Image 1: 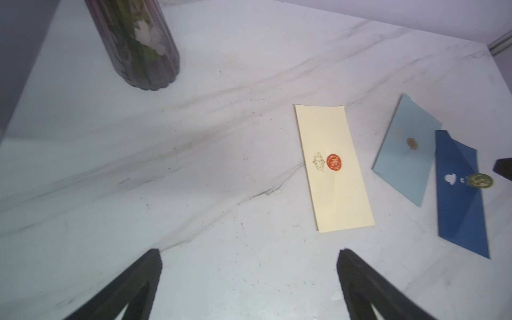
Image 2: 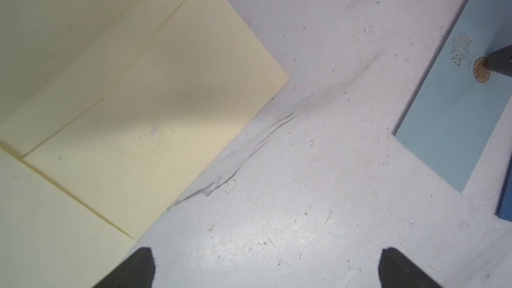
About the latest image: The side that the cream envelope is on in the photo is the left.
